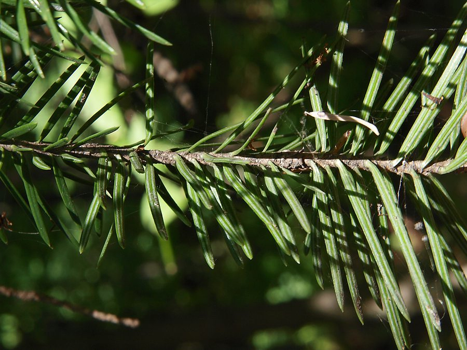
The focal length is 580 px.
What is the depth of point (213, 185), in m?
0.102
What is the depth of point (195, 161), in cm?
10.2
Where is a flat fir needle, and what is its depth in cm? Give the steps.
Pixel: (343, 119)
Opposite edges: (305, 111), (379, 130)
Size in the image = √((379 - 305)² + (130 - 111)²) = 76 px
Actual size ≈ 1.3 cm
Distance = focal length × actual size / size in the image = 580 × 1.3 / 76 = 9.9 cm
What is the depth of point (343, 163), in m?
0.104
